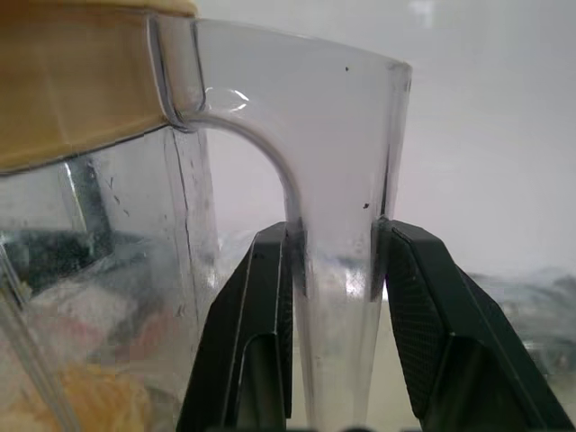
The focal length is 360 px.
How much distance lies between point column 430, row 317 and point column 330, row 418, point to point? Use cm. Just the number.
7.5
Which is nearer to the camera, would you say: point column 430, row 317 or point column 305, row 175?
point column 430, row 317
Depth of point column 343, row 330 from the viewer? Use cm. Just the number.
10.2
From the camera, how far is point column 460, row 303? Use cm. Just the number.
6.2
Distance of point column 305, row 175 relative to point column 316, row 416? Use cm. Just the number.
8.1
